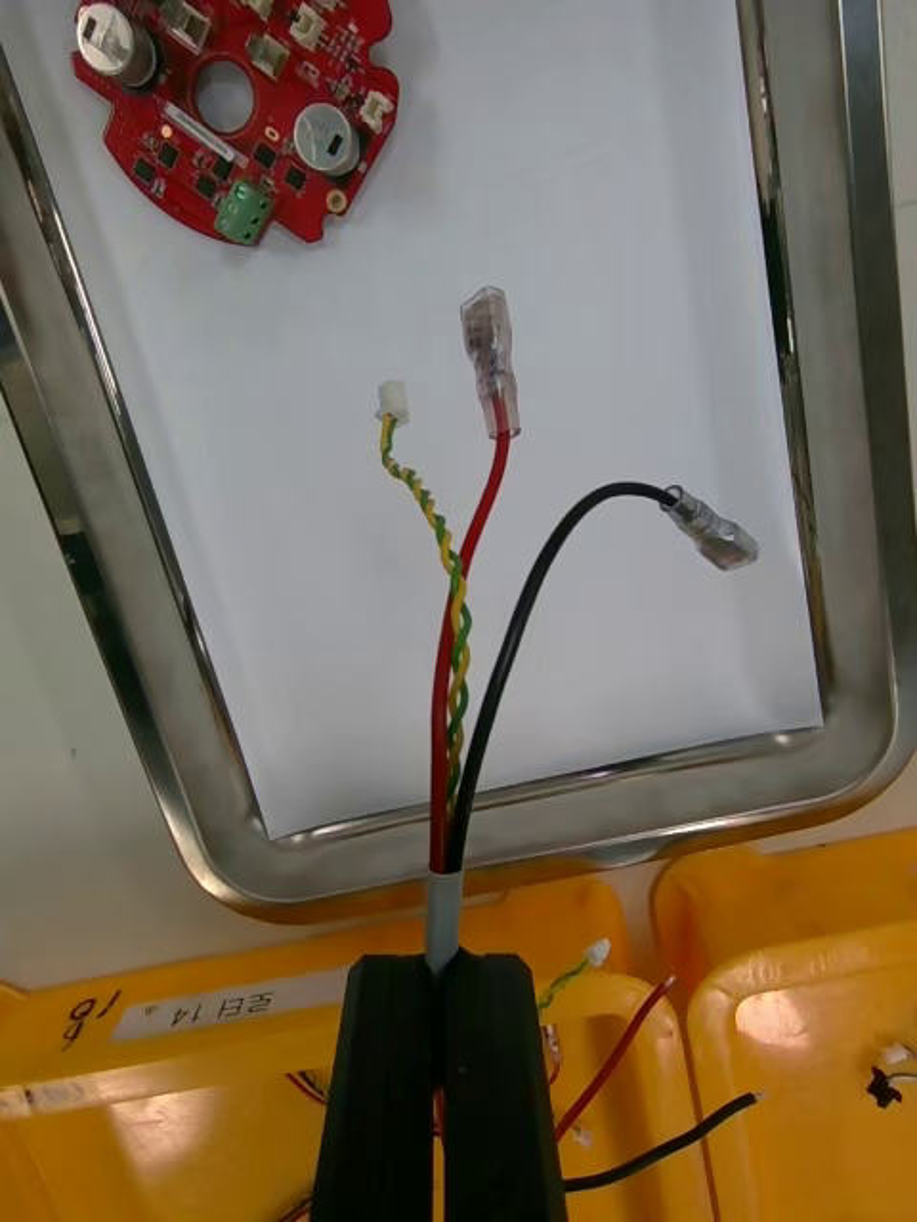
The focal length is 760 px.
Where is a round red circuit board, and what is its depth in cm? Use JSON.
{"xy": [163, 142], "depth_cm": 22.3}
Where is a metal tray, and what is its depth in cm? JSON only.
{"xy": [816, 96], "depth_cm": 20.2}
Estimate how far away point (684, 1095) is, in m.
0.243
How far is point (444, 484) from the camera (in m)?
0.253
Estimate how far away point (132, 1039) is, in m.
0.262
